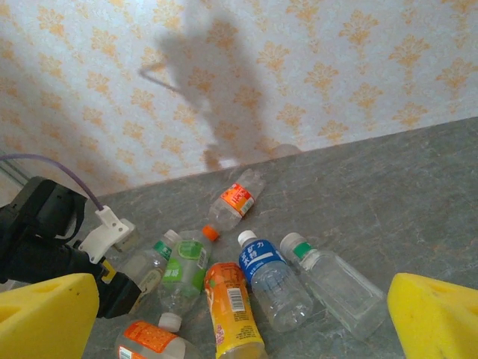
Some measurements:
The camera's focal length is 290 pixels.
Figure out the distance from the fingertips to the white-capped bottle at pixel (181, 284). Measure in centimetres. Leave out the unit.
39.5

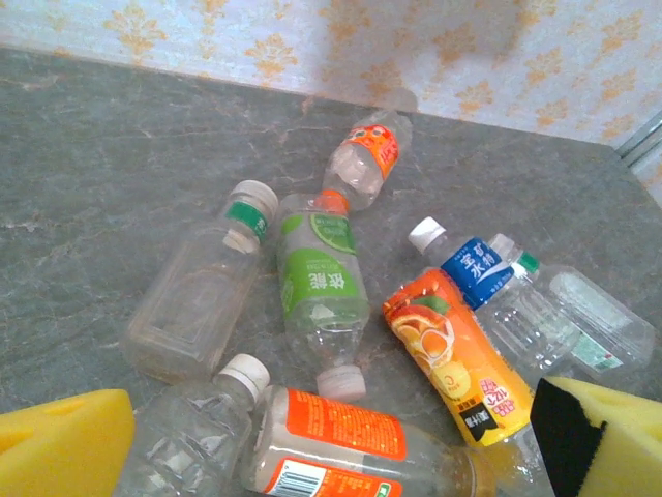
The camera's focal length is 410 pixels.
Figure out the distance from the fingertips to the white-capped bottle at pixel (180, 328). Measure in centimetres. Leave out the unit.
17.1

